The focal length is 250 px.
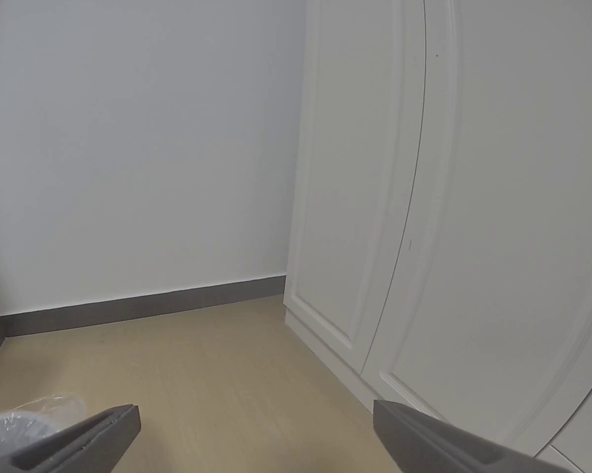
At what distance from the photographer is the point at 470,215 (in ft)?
1.25

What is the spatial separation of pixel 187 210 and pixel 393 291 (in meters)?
0.68

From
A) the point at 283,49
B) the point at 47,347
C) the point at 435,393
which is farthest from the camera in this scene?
the point at 283,49

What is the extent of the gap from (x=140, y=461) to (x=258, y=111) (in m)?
1.07

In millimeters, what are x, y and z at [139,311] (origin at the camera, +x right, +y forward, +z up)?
(-574, 796, -264)

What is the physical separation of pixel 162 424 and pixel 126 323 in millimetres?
477

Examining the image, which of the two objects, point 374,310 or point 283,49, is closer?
point 374,310

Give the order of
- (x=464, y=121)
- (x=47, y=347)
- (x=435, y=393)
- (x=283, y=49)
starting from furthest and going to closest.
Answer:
(x=283, y=49) > (x=47, y=347) > (x=435, y=393) > (x=464, y=121)

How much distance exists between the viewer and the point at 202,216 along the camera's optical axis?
86.1 centimetres

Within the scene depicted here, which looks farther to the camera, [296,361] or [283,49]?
[283,49]

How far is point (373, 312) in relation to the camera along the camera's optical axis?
0.56 m

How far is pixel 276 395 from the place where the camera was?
583mm

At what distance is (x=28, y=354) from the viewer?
474 mm

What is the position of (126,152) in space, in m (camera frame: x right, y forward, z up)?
(-0.505, 0.671, 0.280)

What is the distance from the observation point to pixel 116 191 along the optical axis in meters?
0.68

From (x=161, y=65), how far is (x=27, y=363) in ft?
3.38

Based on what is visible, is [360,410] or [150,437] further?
[360,410]

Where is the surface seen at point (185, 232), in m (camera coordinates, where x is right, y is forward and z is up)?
(-0.382, 0.841, 0.021)

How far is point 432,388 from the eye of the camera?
417 mm

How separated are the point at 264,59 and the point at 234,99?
194 mm

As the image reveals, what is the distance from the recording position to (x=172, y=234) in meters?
0.81

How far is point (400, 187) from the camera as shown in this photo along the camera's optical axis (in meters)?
0.49

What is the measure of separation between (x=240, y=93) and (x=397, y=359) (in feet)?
2.99
